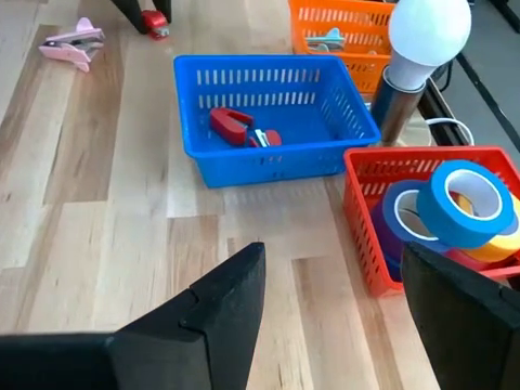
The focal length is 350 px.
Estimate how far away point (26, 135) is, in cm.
28.8
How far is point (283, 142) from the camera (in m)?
0.34
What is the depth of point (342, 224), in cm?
29.9
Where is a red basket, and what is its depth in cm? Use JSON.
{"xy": [369, 244], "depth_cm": 24.3}
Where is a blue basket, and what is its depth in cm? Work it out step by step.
Pixel: (277, 173)
Opposite edges: (272, 54), (284, 180)
Apparent size = √((284 - 272)² + (180 - 54)²) = 127 px
Physical size ≈ 11.7 cm
Depth = focal length × physical size / apparent size = 350 × 11.7 / 127 = 32.2 cm
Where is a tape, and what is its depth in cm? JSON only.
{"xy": [462, 211], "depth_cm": 23.1}
